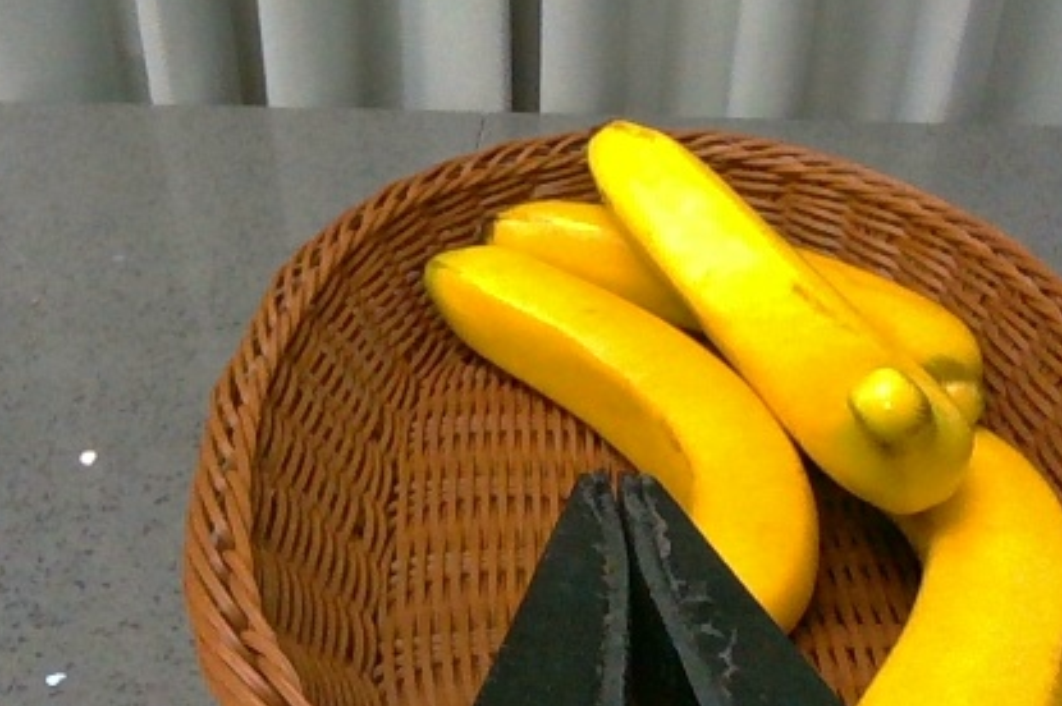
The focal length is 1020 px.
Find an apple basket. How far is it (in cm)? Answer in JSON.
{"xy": [380, 479], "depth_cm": 32.1}
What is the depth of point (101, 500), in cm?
32.9
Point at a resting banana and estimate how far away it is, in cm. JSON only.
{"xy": [868, 415], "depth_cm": 22.4}
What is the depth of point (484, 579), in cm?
29.0
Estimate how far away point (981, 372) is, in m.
0.30
